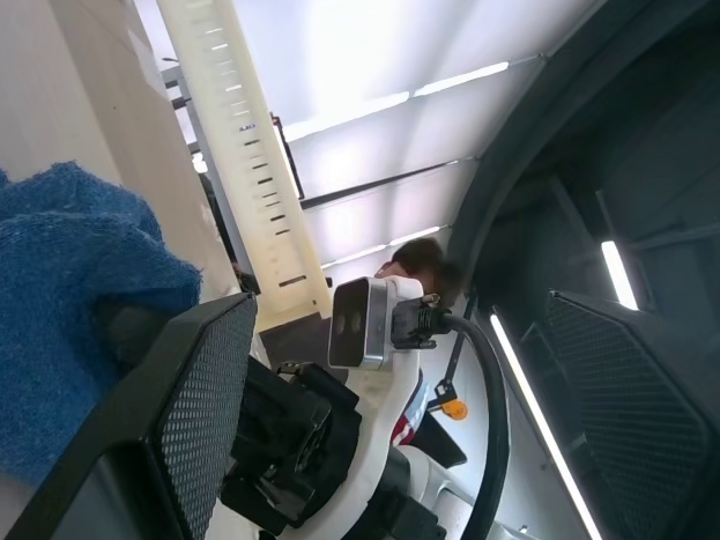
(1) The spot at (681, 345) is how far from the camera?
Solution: Roughly 2.7 inches from the viewpoint.
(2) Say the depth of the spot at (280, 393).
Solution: 6.0 inches or so.
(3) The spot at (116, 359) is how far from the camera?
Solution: 5.2 inches or so.
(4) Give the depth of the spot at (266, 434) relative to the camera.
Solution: Depth: 5.9 inches.
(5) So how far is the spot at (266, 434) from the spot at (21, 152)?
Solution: About 6.2 inches.
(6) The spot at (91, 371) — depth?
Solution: 5.0 inches, roughly.
